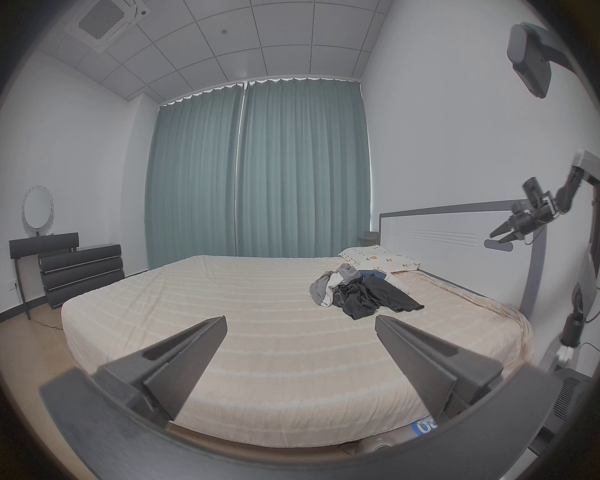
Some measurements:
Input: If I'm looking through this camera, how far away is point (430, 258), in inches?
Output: Estimated at 34.4 inches.
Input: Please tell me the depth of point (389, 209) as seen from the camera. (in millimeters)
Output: That's 1453 millimeters.
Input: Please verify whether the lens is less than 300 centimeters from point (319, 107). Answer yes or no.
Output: Yes
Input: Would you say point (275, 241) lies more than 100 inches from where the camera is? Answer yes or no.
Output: No
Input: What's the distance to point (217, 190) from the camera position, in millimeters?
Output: 1932 millimeters, roughly.
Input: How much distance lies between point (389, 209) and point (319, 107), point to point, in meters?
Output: Estimated: 1.643 meters.
